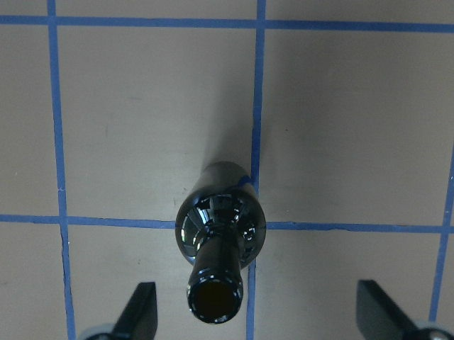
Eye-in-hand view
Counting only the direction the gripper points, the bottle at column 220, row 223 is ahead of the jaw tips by 7 cm.
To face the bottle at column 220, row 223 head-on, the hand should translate 2 cm to the left and 1 cm up.
